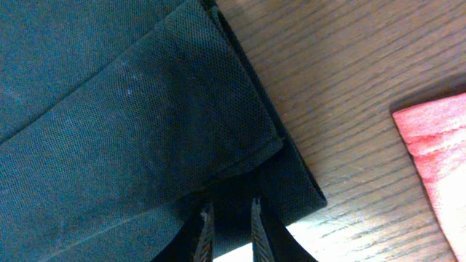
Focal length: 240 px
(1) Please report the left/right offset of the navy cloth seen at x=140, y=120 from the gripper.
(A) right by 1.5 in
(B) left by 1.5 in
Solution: B
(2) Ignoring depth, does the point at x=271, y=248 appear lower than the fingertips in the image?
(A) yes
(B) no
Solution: A
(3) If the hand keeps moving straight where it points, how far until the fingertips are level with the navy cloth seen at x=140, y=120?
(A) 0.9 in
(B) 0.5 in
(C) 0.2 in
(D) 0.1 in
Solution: A
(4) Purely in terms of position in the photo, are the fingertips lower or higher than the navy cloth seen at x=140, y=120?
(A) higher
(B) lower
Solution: B
